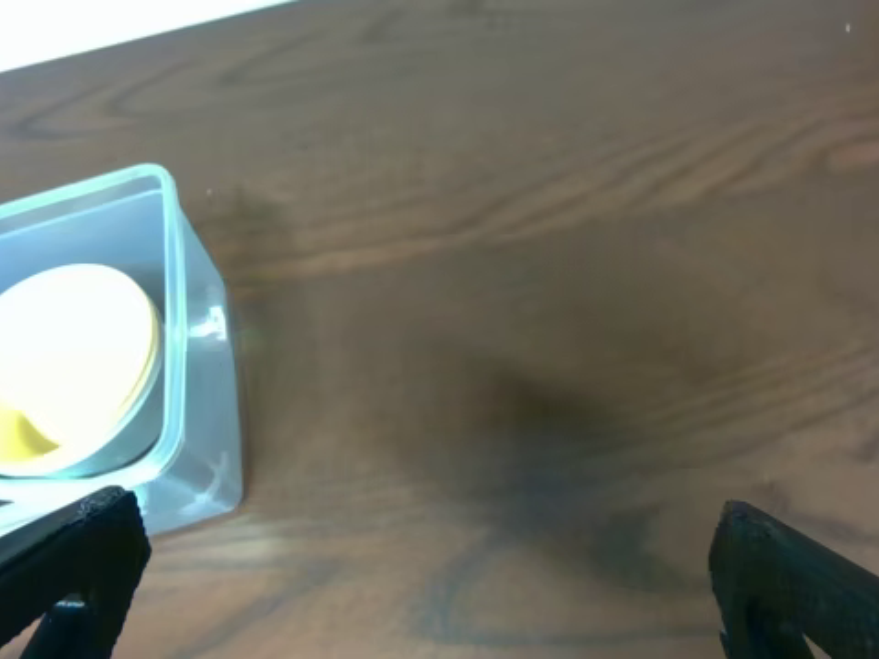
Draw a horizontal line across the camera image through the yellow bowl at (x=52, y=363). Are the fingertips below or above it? below
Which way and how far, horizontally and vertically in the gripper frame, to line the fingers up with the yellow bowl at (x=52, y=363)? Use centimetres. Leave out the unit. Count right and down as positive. (-21.0, 8.7)
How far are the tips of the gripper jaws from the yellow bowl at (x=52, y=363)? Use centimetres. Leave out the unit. 31.8
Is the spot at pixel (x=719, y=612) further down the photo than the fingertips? yes
